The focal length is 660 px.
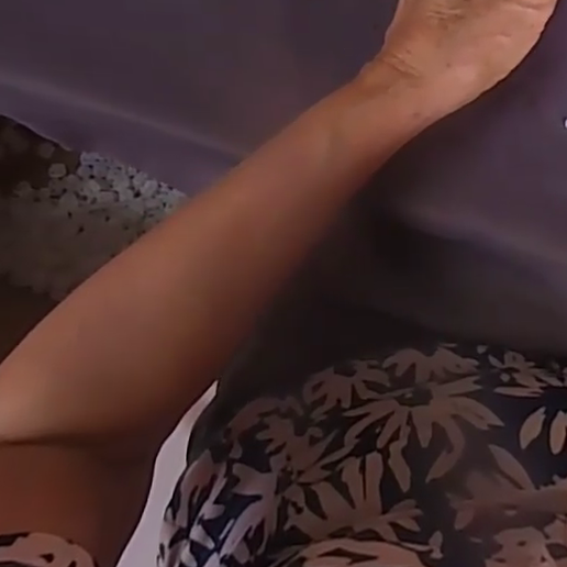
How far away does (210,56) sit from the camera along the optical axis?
33.3 centimetres

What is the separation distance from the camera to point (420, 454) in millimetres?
312

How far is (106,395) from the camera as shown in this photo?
28.9 cm

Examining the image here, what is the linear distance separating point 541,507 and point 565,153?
15.9cm

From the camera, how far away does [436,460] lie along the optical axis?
309mm

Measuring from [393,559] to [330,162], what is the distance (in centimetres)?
14.9

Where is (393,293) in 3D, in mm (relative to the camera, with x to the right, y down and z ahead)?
(66, 4, 383)

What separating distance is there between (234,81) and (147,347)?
0.139 meters

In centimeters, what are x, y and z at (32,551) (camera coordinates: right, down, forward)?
(-7.7, 8.2, 24.1)

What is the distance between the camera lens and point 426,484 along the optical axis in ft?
1.002

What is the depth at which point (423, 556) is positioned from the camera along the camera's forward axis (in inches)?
9.89

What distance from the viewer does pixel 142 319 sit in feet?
0.940

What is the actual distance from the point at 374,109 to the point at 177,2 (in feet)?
0.456

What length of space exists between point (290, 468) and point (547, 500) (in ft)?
0.425

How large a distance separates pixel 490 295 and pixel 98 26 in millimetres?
257

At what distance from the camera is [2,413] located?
0.292 meters

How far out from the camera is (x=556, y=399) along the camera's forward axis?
1.051 feet

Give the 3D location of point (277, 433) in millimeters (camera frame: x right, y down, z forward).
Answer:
(0, 75, 369)

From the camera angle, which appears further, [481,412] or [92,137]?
[92,137]
